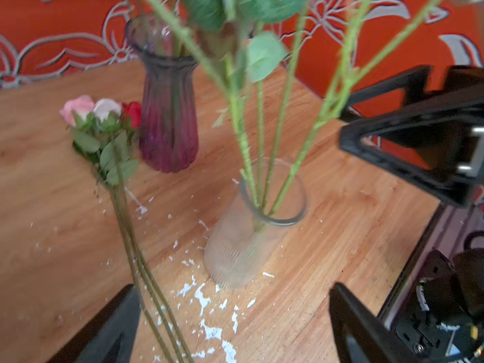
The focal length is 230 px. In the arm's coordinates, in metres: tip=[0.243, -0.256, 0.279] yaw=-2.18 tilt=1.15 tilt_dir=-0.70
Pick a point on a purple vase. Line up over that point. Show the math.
Purple vase: at (168, 136)
Where the gripper would land: (188, 341)
Gap right in the picture: about -0.062 m
Gap up in the picture: about 0.239 m
Picture right, in the arm's axes = (cos(yaw), sin(yaw)) = (cos(-2.18), sin(-2.18)) = (-0.572, -0.820)
Picture up, in the arm's axes = (-sin(yaw), cos(yaw)) = (0.820, -0.572)
Move = gap right * picture right + gap up * picture up = -0.062 * (-0.572, -0.820) + 0.239 * (0.820, -0.572) = (0.231, -0.086) m
New position = tip + move = (0.243, -0.256) + (0.231, -0.086) = (0.474, -0.342) m
Distance to move = sqrt(0.231^2 + (-0.086)^2) = 0.246 m
Already lined up (within 0.02 m)? 0.246 >= 0.02, so no
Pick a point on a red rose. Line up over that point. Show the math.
Red rose: at (133, 108)
Where the gripper would land: (188, 341)
Gap right in the picture: about -0.139 m
Gap up in the picture: about 0.326 m
Picture right, in the arm's axes = (cos(yaw), sin(yaw)) = (cos(-2.18), sin(-2.18)) = (-0.572, -0.820)
Picture up, in the arm's axes = (-sin(yaw), cos(yaw)) = (0.820, -0.572)
Move = gap right * picture right + gap up * picture up = -0.139 * (-0.572, -0.820) + 0.326 * (0.820, -0.572) = (0.347, -0.072) m
New position = tip + move = (0.243, -0.256) + (0.347, -0.072) = (0.590, -0.328) m
Distance to move = sqrt(0.347^2 + (-0.072)^2) = 0.354 m
Already lined up (within 0.02 m)? 0.354 >= 0.02, so no
